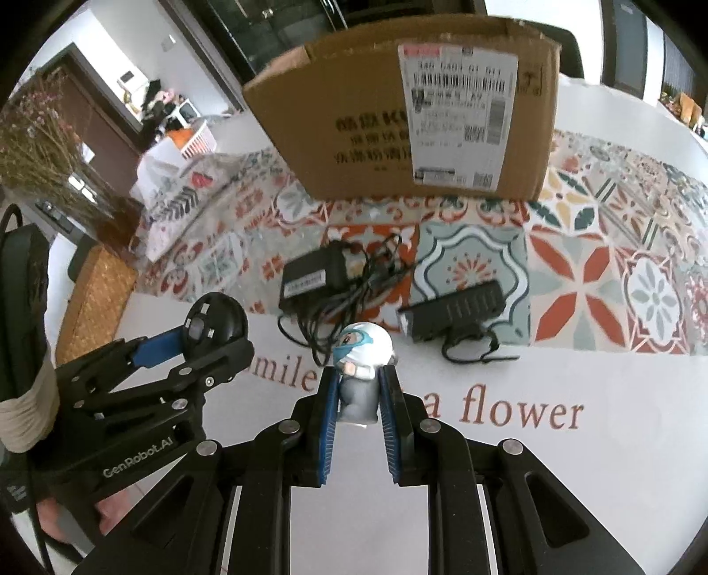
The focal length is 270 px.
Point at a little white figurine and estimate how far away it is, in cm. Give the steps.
Location: (365, 346)
Endpoints: (346, 422), (369, 323)
Size in pixels = sqrt((369 - 346)^2 + (422 - 323)^2) = 102 px
Actual size: about 4.4 cm
Distance from the camera = focal length * actual size / size in pixels = 270 * 4.4 / 102 = 11.6 cm
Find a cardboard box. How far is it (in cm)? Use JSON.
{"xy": [332, 104], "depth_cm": 16.1}
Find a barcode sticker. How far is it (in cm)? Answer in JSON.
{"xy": [458, 90], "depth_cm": 12.7}
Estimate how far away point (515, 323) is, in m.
0.169
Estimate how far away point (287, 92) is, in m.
0.154
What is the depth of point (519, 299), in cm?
17.5
